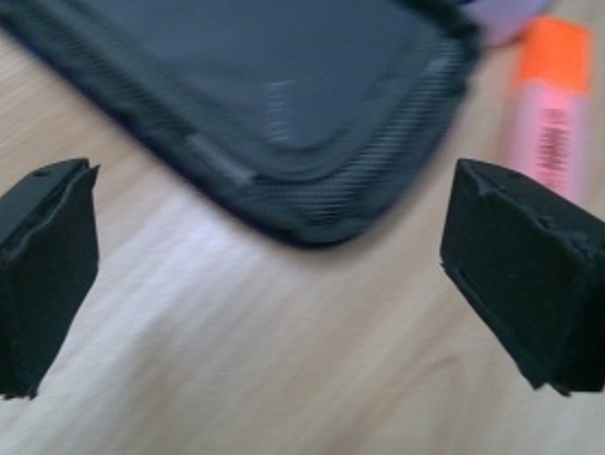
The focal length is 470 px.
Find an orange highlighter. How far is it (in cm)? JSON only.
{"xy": [553, 75], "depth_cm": 17.9}
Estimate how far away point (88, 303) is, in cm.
14.3
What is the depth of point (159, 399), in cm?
13.2
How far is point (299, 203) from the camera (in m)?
0.149
